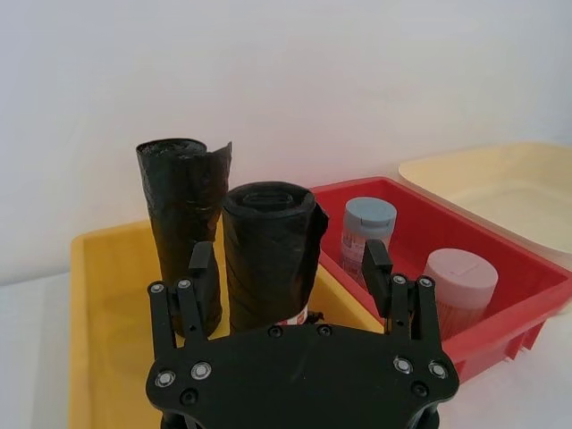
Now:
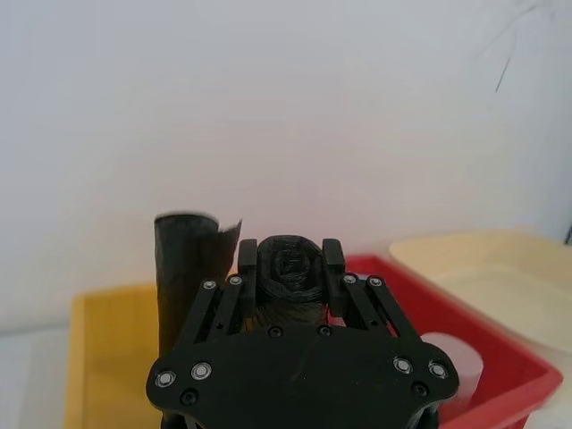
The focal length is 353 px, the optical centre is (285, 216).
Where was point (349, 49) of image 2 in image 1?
out of view
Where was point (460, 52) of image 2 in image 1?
out of view
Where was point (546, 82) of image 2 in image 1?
out of view
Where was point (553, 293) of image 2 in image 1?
out of view
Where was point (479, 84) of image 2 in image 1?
out of view
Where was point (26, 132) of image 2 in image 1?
out of view
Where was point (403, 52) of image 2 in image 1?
out of view
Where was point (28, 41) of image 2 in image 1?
out of view
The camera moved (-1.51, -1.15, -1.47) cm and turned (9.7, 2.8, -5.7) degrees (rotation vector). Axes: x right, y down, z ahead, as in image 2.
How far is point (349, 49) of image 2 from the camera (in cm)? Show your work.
Same point in image 1: out of view, so can't triangulate
Depth by eye ≈ 40.4 cm
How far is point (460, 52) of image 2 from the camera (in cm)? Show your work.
Same point in image 1: out of view, so can't triangulate
Depth by eye ≈ 49.1 cm
